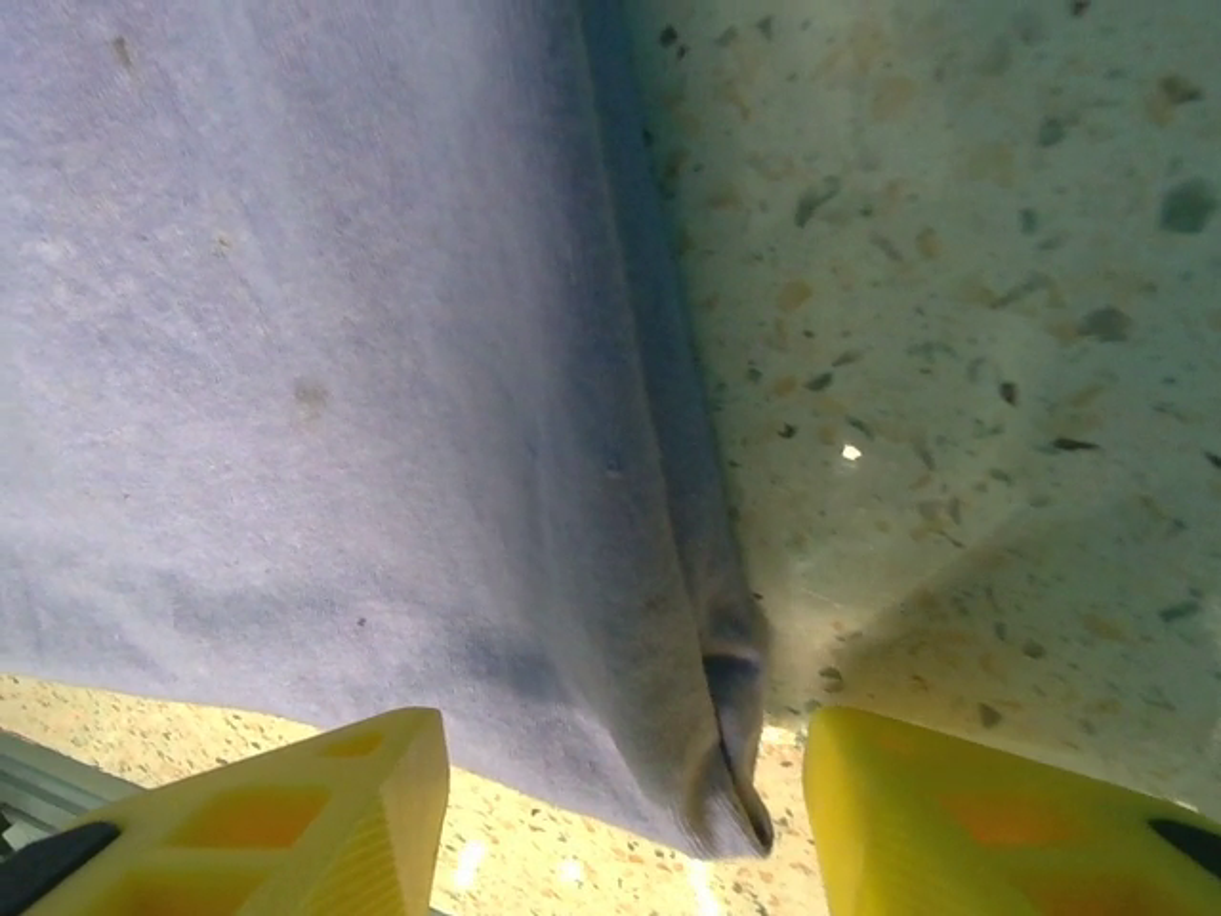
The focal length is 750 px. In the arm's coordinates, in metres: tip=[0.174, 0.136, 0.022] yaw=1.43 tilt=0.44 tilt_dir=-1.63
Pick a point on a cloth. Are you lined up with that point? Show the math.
Cloth: pixel (357, 439)
Spot straight below the gripper: (637, 720)
Error right in the image ≈ -0.046 m
Error up in the image ≈ 0.029 m
Image right, in the arm's axes = (cos(yaw), sin(yaw)) = (cos(1.43), sin(1.43)) = (0.140, 0.990)
Image up, in the arm's axes = (-sin(yaw), cos(yaw)) = (-0.990, 0.140)
Move = error right · image right + error up · image up = -0.046 · (0.140, 0.990) + 0.029 · (-0.990, 0.140) = (-0.035, -0.041) m
New position = tip + move = (0.174, 0.136) + (-0.035, -0.041) = (0.139, 0.095) m
Distance to move = √((-0.035)² + (-0.041)²) = 0.054 m
Lined up (within 0.02 m)? 0.054 ≥ 0.02, so no
